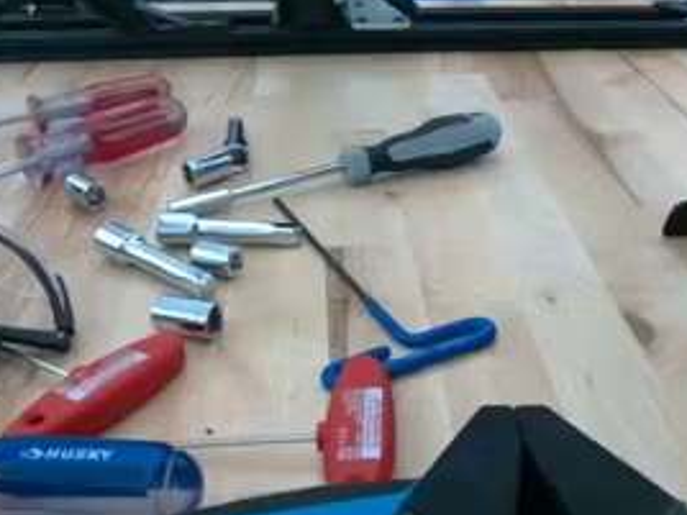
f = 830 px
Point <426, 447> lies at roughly 29.5 cm from the camera.
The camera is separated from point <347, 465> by 27.3 cm.
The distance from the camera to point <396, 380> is 32.9 cm.
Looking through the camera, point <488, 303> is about 37.4 cm away.
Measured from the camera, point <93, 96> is 58.2 cm away.
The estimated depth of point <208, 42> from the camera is 70.2 cm.
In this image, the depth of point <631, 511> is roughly 7.1 cm.
